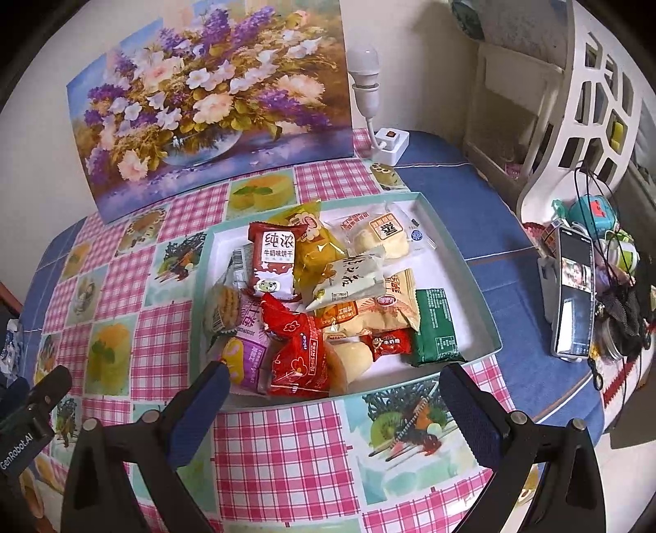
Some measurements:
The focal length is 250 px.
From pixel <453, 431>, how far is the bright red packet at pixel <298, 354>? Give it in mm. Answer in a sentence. The distance separating pixel <453, 431> and the bright red packet at pixel <298, 354> is roughly 157 mm.
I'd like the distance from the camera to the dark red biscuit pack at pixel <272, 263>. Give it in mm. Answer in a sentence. The dark red biscuit pack at pixel <272, 263> has a depth from the camera of 232 mm.
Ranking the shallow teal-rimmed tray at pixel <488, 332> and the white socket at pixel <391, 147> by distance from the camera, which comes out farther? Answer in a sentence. Between the shallow teal-rimmed tray at pixel <488, 332> and the white socket at pixel <391, 147>, the one lying at greater depth is the white socket.
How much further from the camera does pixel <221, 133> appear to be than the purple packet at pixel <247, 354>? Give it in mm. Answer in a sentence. Seen from the camera, pixel <221, 133> lies further off than the purple packet at pixel <247, 354> by about 161 mm.
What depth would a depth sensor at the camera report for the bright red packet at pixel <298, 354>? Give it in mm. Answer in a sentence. The range from the camera to the bright red packet at pixel <298, 354> is 173 mm.
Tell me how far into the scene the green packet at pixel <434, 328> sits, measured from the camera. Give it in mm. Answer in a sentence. The camera sees the green packet at pixel <434, 328> at a depth of 214 mm.
